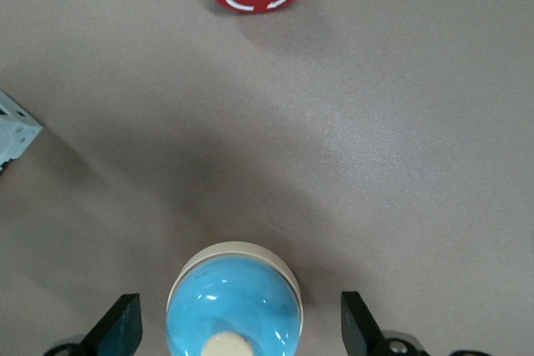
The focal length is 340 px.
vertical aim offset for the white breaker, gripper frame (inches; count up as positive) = +3.2
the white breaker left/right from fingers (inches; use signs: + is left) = +3.7
